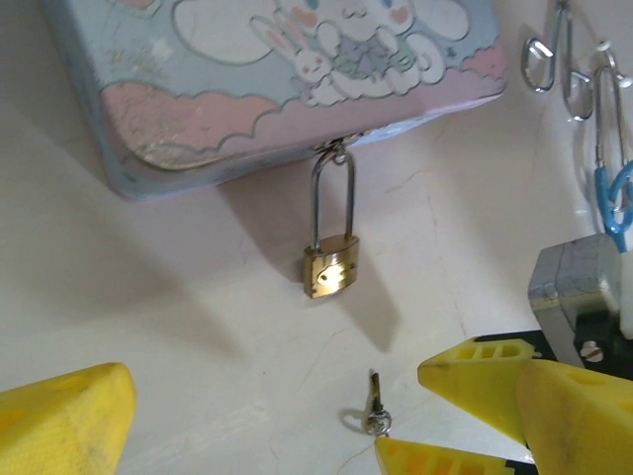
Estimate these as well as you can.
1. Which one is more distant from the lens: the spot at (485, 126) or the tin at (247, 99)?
The spot at (485, 126)
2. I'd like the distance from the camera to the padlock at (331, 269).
About 19.0 cm
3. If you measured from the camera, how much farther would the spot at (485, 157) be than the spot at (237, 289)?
About 10.4 cm
